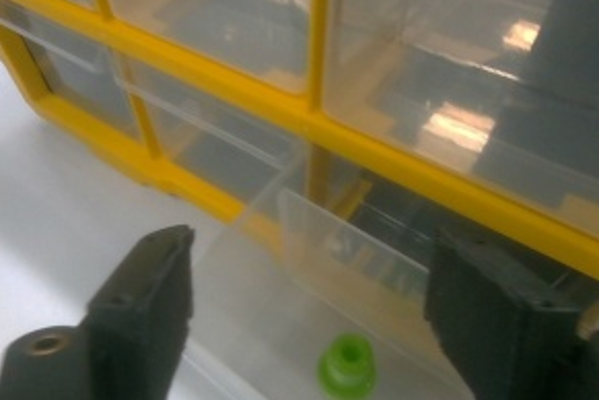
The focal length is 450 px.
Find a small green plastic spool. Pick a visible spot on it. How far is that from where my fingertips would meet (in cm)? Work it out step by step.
Where the fingertips would meet: pixel (304, 253), depth: about 11.2 cm
Small green plastic spool: pixel (346, 365), depth: about 17.8 cm
Ahead = object depth - fingertip depth = 17.8 - 11.2 = 6.6 cm
Right of the fingertips: about 2.2 cm
Down from the fingertips: about 4.9 cm
Straight-line distance = sqrt(ahead^2 + right^2 + down^2) = sqrt(6.6^2 + 2.2^2 + 4.9^2) = 8.5 cm
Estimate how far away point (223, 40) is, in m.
0.183
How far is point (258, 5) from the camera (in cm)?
16.2
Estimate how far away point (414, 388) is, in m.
0.226
